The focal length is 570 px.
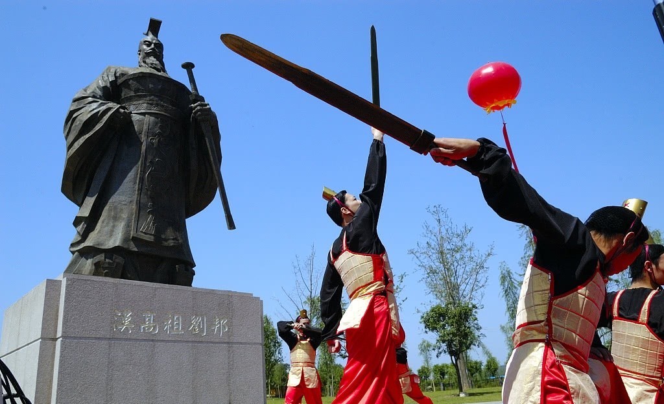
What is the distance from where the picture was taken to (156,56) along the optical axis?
6680 mm

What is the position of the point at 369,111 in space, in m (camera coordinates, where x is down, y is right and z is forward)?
(-0.34, 0.14, 2.12)

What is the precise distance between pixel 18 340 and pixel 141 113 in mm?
2555

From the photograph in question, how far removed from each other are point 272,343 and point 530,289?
28018mm

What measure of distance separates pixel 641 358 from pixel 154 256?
14.4 ft

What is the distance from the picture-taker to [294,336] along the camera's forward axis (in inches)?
405

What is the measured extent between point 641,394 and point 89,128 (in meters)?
5.53

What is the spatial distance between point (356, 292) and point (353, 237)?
43 cm

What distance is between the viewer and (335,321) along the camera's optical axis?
4.61 m

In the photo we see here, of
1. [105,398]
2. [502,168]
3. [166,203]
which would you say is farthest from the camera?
[166,203]

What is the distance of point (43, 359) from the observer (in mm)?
4664

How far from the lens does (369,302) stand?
13.6ft

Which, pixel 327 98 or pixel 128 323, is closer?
pixel 327 98

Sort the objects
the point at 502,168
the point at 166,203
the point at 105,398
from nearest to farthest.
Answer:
the point at 502,168
the point at 105,398
the point at 166,203

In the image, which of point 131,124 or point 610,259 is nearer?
point 610,259

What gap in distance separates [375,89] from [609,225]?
1503mm

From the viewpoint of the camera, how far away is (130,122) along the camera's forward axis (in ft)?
20.0

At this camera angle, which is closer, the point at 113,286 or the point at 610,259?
the point at 610,259

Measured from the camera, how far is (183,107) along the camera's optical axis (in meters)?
6.47

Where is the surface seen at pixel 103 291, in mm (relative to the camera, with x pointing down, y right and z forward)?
(799, -2042, 5070)

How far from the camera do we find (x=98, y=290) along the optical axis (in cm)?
505

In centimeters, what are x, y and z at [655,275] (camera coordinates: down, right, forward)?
(51, 222, 388)

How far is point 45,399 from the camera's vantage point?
4.59 metres
